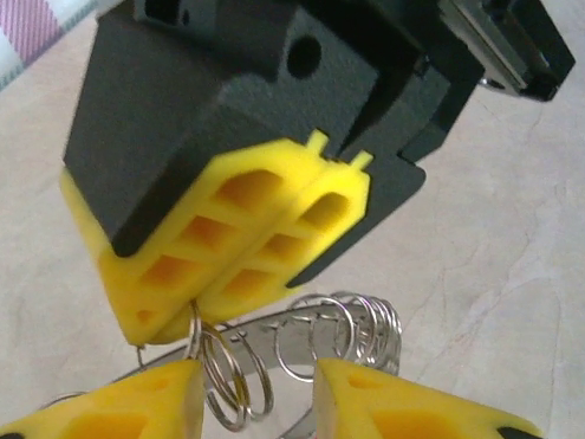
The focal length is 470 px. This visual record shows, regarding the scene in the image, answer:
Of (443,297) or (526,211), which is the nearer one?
(443,297)

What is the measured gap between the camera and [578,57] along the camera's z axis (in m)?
0.449

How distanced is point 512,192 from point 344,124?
324 mm

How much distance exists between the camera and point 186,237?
8.1 cm

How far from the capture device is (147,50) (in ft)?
0.252

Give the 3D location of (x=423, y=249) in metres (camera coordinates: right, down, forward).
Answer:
(0.091, 0.021, 0.335)

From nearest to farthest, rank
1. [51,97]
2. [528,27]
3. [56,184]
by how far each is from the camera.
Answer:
[528,27], [56,184], [51,97]

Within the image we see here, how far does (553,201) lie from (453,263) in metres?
0.093

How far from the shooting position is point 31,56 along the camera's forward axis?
0.614 metres

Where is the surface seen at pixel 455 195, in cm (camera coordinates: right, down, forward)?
(12.3, -1.8, 36.1)

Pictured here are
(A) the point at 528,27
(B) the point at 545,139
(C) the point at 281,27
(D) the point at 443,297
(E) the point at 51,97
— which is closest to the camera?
(C) the point at 281,27

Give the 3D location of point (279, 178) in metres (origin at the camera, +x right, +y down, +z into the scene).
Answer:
(-0.002, -0.007, 0.076)

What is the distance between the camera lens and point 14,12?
579mm

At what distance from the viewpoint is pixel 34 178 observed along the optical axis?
43.2 cm

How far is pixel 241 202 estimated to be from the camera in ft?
0.262

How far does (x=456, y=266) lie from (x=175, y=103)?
0.290m

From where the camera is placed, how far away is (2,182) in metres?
0.432

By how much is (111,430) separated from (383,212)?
0.063 metres

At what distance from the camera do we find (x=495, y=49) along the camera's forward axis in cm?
9.2

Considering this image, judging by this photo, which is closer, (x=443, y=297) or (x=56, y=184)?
(x=443, y=297)

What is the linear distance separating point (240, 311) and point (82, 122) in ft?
0.172

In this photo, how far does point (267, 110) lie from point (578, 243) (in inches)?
12.85

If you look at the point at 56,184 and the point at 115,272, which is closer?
the point at 115,272
